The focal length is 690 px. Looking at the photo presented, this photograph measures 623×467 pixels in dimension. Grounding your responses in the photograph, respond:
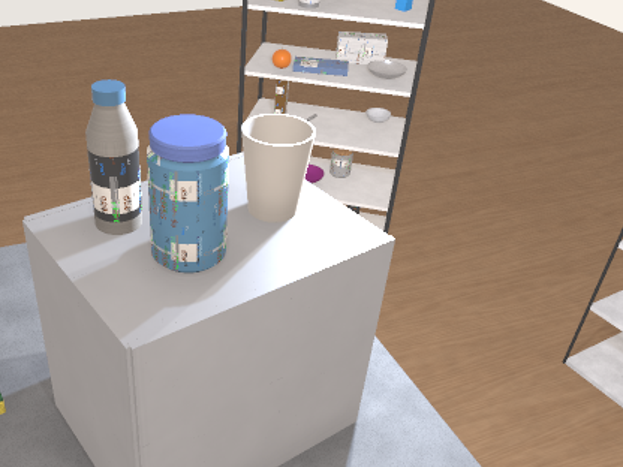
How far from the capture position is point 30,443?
0.773m

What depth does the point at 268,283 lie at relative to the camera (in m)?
0.630

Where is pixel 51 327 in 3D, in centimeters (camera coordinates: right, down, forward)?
(-28.1, 10.2, 71.6)

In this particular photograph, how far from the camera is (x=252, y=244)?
0.679m

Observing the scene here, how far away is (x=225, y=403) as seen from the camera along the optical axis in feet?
2.165

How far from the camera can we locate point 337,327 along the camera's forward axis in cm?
72.4

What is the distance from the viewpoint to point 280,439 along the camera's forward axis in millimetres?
764

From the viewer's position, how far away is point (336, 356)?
2.469ft

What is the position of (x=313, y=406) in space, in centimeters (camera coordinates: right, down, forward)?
(0.2, 19.7, 77.5)

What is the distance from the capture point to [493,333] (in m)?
2.412

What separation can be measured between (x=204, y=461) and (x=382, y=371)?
13.02 inches

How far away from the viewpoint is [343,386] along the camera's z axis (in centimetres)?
79.7

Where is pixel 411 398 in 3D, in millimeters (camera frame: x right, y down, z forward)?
(128, 217, 907)
